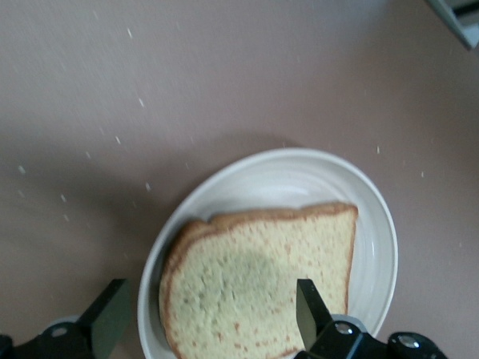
Quick sanity check: is the bread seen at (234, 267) closer than 4 inches to the end effector tips?
Yes.
